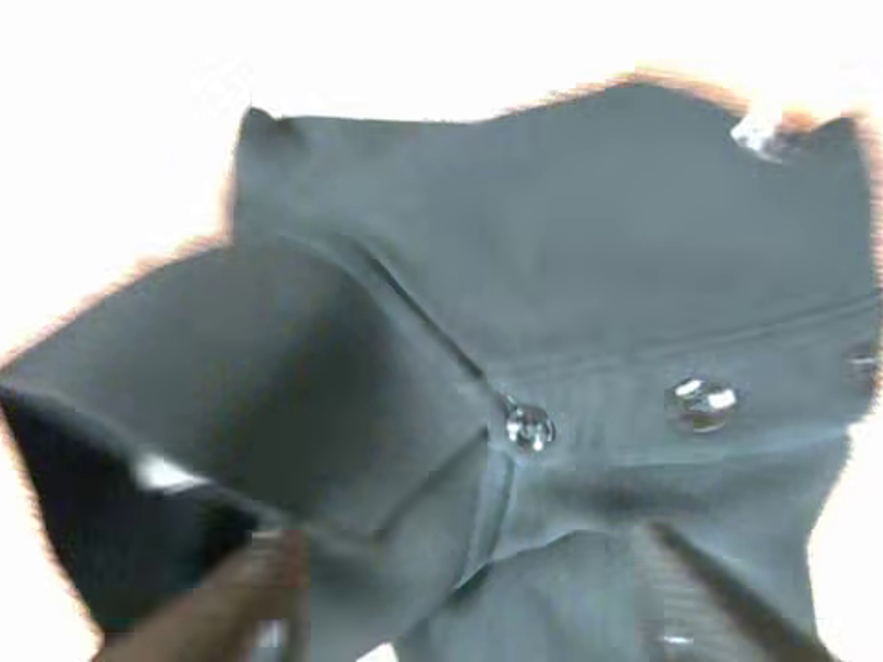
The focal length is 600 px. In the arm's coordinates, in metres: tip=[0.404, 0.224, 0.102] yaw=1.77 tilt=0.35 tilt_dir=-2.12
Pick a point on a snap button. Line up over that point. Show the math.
Snap button: pixel (701, 398)
Going straight down, the gripper lands at: (561, 389)
Offset right in the picture ~ 0.040 m
Offset up in the picture ~ 0.001 m
Picture right, in the arm's axes = (cos(yaw), sin(yaw)) = (cos(1.77), sin(1.77)) = (-0.198, 0.980)
Picture up, in the arm's axes = (-sin(yaw), cos(yaw)) = (-0.980, -0.198)
Move = offset right * picture right + offset up * picture up = 0.040 * (-0.198, 0.980) + 0.001 * (-0.980, -0.198) = (-0.009, 0.039) m
New position = tip + move = (0.404, 0.224) + (-0.009, 0.039) = (0.395, 0.263) m
Distance to move = sqrt((-0.009)**2 + 0.039**2) = 0.040 m
Lined up before the move (within 0.02 m)? 0.040 >= 0.02, so no
